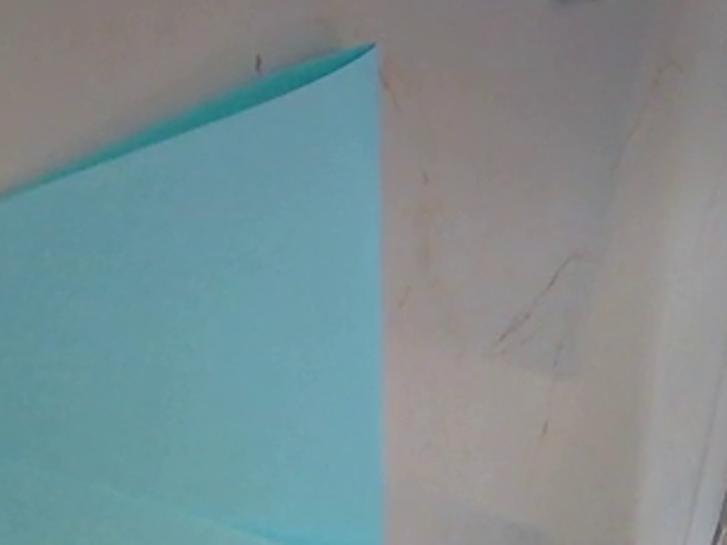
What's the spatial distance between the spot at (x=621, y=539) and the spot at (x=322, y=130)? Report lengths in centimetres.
The distance is about 25.1 centimetres.
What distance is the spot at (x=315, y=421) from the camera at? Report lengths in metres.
That's 0.102 metres.
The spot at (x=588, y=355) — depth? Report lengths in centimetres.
20.8 centimetres, roughly.
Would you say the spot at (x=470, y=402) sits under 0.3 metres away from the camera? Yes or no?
Yes
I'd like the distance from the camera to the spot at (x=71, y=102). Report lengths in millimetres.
Somewhere near 63 millimetres.
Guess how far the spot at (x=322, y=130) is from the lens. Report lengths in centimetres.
Roughly 9.2 centimetres from the viewpoint.
